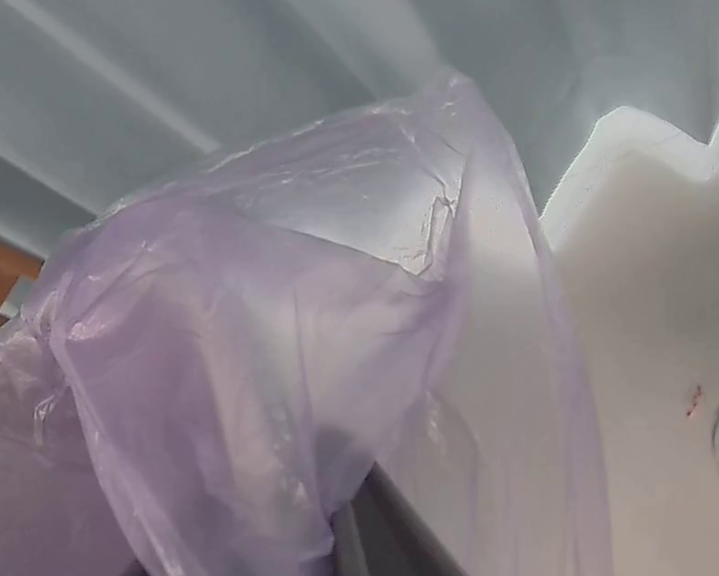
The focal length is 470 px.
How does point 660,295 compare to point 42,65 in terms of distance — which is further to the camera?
point 660,295

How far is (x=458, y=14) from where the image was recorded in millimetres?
338

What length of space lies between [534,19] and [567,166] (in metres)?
0.205

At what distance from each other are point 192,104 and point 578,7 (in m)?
0.381

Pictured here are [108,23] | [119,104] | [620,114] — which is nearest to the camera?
[108,23]

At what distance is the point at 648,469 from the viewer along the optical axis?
39.9cm

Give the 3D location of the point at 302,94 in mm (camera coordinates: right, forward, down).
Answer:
(-54, 442, -192)

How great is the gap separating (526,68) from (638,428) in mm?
354

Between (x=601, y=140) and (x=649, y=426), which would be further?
(x=601, y=140)

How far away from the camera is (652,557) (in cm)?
37.0

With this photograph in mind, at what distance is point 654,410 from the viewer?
41.6 cm

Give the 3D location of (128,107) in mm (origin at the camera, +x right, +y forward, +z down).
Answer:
(-218, 389, -167)

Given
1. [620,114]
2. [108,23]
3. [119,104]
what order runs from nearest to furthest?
1. [108,23]
2. [119,104]
3. [620,114]

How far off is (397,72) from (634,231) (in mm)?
317

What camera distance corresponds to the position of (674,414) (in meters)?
0.404

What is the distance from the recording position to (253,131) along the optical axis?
0.444 metres

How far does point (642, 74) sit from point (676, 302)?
23.0 cm

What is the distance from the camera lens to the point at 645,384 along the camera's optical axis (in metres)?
0.429

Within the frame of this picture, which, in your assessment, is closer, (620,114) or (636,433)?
(636,433)

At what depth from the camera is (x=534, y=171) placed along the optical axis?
0.508 metres

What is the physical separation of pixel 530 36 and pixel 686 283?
0.947 ft

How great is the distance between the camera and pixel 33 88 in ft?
1.189

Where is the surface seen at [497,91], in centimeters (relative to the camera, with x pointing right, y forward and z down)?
(13.2, 40.8, -17.7)
